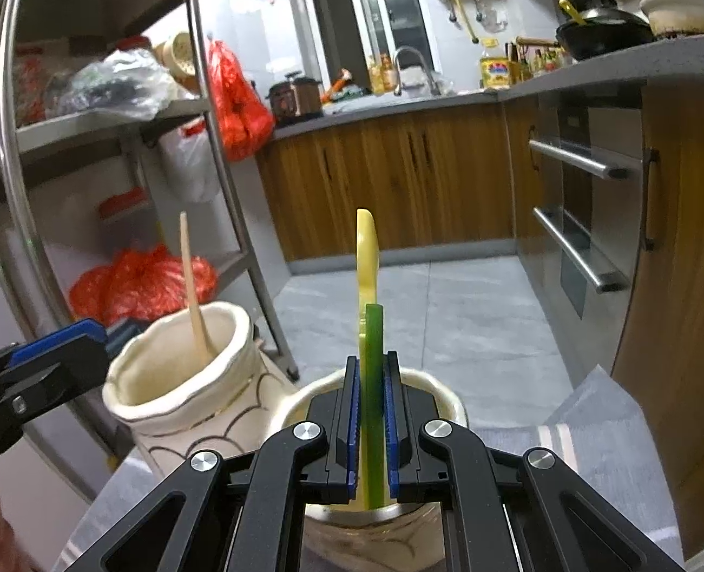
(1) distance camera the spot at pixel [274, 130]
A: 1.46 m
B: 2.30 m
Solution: A
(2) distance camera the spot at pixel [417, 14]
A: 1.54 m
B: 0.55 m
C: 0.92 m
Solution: A
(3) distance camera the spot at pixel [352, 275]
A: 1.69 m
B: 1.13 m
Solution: A
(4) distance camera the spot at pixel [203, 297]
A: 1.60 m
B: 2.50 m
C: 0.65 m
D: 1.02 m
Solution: C
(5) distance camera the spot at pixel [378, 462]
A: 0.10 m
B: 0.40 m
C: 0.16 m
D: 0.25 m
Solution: A
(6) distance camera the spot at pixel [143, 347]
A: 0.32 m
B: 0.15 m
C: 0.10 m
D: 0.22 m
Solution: B
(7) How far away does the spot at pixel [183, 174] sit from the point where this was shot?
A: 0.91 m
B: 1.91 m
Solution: A
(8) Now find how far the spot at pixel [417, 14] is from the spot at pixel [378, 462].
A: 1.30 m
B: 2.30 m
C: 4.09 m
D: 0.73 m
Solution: B
